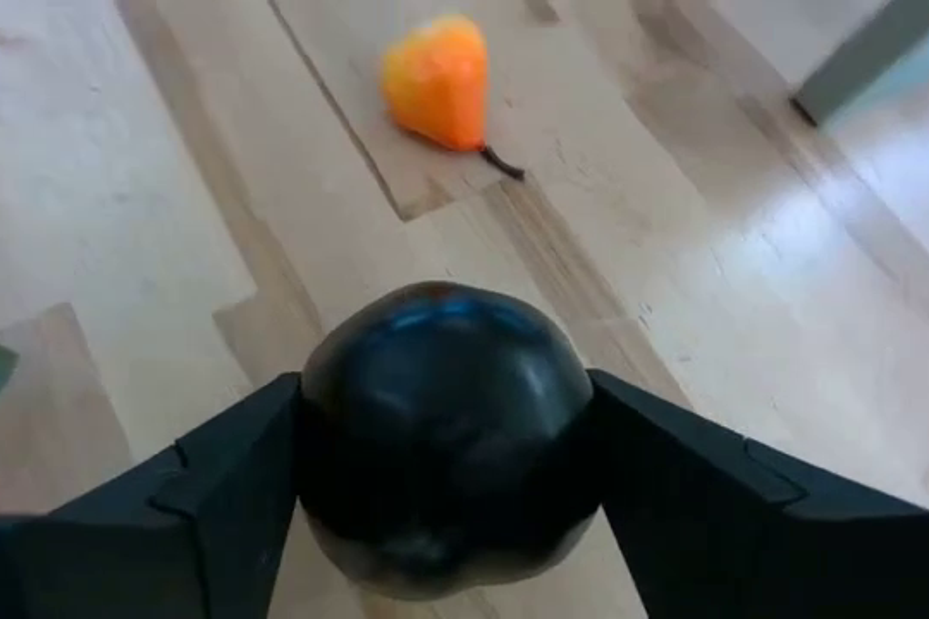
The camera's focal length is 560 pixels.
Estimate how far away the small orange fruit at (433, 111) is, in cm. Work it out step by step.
Real size ≈ 2.6 cm
Endpoints: (395, 123), (486, 96)
Size in the image = √((486 − 395)² + (123 − 96)²) = 95 px
Distance from the camera = focal length × real size / size in the image = 560 × 2.6 / 95 = 15.3 cm
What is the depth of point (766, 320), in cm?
16.0
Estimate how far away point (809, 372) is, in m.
0.156
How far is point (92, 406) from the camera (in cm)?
13.4
